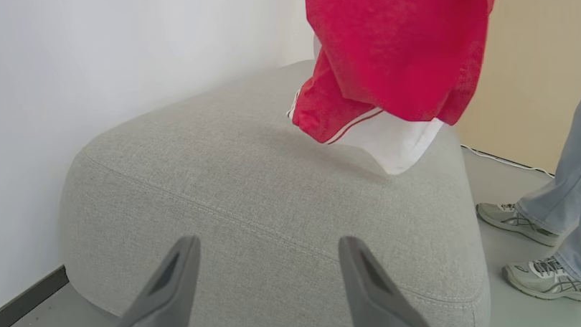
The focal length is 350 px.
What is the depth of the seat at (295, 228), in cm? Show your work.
Real span ≈ 49.3 cm
Edge pixels: (105, 132), (488, 326)
Span in pixels = sqrt((488 - 105)^2 + (326 - 132)^2) = 429 px
Depth = focal length * real span / span in pixels = 350 * 49.3 / 429 = 40.2 cm
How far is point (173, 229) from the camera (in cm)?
38.4
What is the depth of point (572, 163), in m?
0.90
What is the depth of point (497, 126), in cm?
153.1
